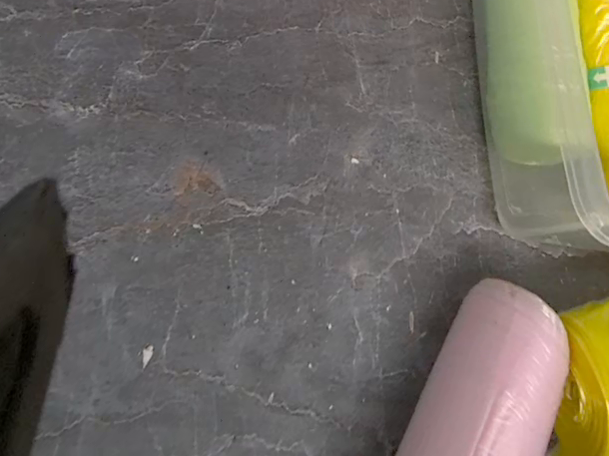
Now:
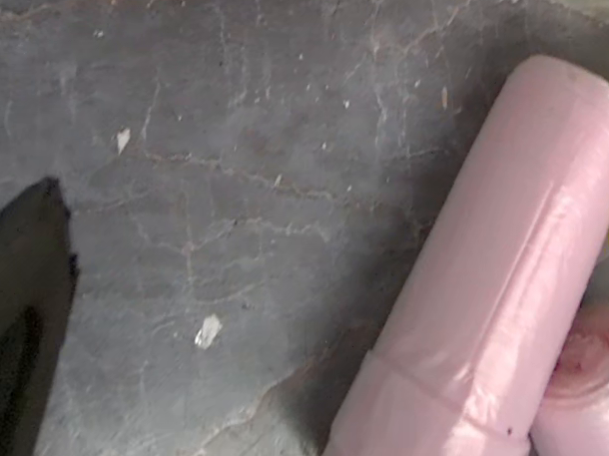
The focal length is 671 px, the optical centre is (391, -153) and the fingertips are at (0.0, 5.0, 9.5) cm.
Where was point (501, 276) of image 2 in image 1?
out of view
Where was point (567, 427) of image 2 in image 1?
out of view
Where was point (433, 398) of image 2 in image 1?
out of view
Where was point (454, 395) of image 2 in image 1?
out of view
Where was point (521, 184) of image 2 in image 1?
[473, 391]
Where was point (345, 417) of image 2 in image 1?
out of view
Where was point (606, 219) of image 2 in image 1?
[546, 425]
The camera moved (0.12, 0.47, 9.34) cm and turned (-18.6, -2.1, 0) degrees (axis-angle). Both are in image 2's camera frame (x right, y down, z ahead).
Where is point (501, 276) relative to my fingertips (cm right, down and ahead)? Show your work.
In image 1: out of view, so can't triangulate
Estimated depth ~ 19.6 cm
Right of the camera ~ 3.2 cm
Down from the camera ~ 11.8 cm
From the fingertips = (right, down, depth) - fingertips = (3.2, 11.8, 19.6) - (0.0, 5.0, 9.5) = (3.2, 6.8, 10.1) cm
Between the fingers? no
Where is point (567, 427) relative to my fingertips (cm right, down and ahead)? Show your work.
In image 1: out of view, so can't triangulate
Estimated depth ~ 19.8 cm
Right of the camera ~ 5.2 cm
Down from the camera ~ 16.1 cm
From the fingertips = (right, down, depth) - fingertips = (5.2, 16.1, 19.8) - (0.0, 5.0, 9.5) = (5.2, 11.1, 10.3) cm
Between the fingers? no
